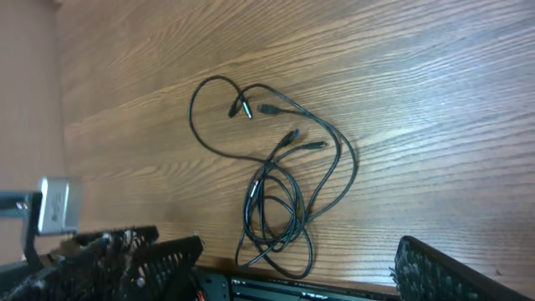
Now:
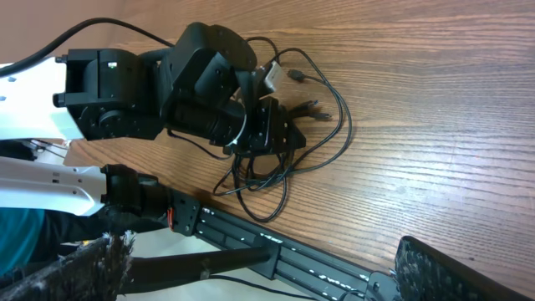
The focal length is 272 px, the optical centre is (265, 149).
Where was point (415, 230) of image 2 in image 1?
[467, 246]
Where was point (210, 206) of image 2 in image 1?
[238, 275]
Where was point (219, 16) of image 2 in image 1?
[161, 64]
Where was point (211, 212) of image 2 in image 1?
[242, 282]
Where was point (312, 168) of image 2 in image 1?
[328, 207]
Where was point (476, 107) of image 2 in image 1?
[485, 88]
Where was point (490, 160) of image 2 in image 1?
[525, 146]
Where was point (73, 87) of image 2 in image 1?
moved
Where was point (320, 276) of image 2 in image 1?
out of view
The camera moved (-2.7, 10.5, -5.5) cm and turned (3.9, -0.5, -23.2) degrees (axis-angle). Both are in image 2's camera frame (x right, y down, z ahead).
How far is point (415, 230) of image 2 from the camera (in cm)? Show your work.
Same point in image 1: (467, 246)
Lens distortion: small
Without the rotation = (467, 246) rotated by (-3.9, 0.5, 23.2) degrees = (417, 344)
Shift in y = 344 - 230 = 114 px
Pixels from centre = 344 - 149 = 195 px
Depth = (focal length * move down - pixels from centre * move ahead) / shift = (272 * 10.5 - 195 * (-5.5)) / 114 = (2856 - (-1072.5)) / 114 = 3928.5 / 114 = 34.5 cm
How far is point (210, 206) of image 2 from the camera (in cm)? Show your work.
Same point in image 1: (238, 275)
Lens distortion: small
Without the rotation = (238, 275) rotated by (-3.9, 0.5, 23.2) degrees = (187, 276)
Shift in y = 276 - 206 = 70 px
Pixels from centre = 276 - 149 = 127 px
Depth = (focal length * move down - pixels from centre * move ahead) / shift = (272 * 10.5 - 127 * (-5.5)) / 70 = (2856 - (-698.5)) / 70 = 3554.5 / 70 = 50.8 cm
